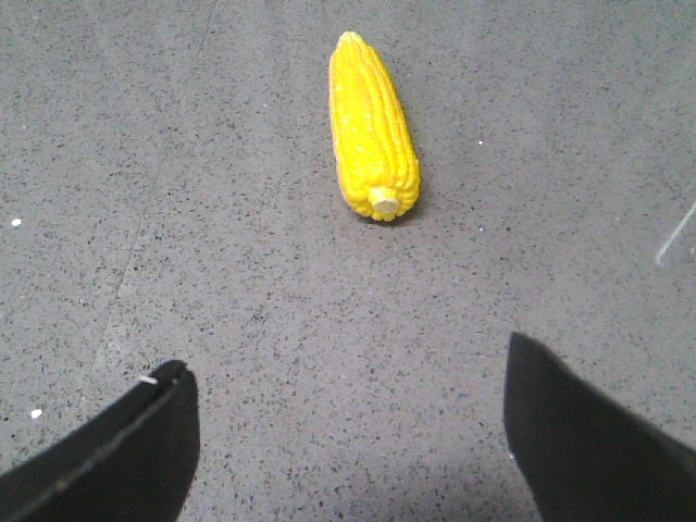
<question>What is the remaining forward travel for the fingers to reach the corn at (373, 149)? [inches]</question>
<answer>~8.8 in</answer>
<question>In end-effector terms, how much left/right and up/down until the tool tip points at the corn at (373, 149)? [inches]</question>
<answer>0.5 in right; 0.5 in up</answer>
